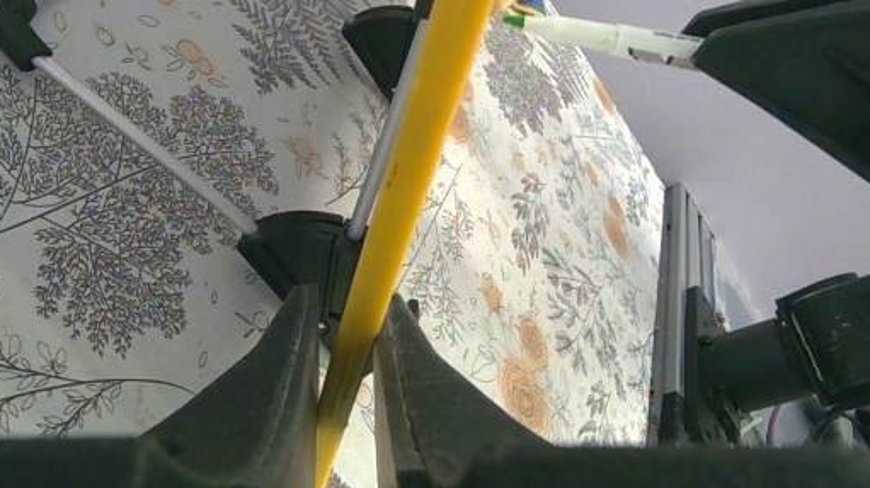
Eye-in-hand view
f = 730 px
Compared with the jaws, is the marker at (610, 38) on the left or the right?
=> right
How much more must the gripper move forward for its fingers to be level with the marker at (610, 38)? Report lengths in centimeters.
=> 11.1
